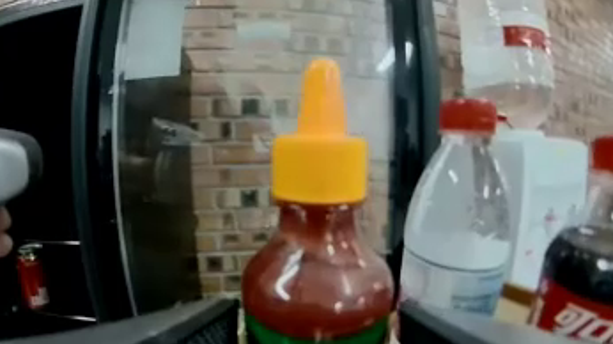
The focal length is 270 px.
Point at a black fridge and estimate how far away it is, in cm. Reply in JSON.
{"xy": [156, 89], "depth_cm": 25.1}
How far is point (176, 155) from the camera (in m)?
0.263
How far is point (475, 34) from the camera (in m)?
0.596
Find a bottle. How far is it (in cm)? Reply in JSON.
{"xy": [318, 289], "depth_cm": 7.1}
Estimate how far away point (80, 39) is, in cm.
20.5
